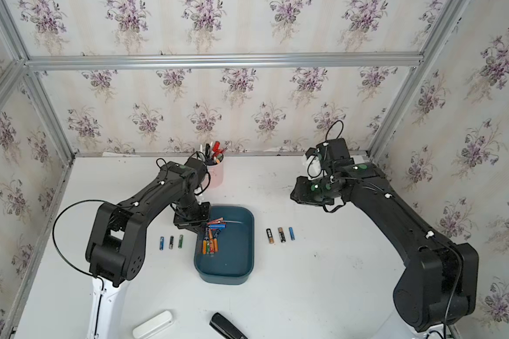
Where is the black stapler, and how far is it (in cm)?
(232, 336), 78.6 cm
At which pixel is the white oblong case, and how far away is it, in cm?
(142, 330), 79.3 cm
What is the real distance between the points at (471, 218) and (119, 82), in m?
1.096
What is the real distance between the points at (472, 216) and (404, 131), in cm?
36.8
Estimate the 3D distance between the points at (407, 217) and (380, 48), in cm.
67.3
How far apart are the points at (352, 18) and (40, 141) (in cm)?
104.9
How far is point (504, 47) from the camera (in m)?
0.753
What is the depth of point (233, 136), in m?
1.215
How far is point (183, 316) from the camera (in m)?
0.837
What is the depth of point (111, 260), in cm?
57.2
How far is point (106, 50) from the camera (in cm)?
95.7
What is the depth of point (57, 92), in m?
1.059
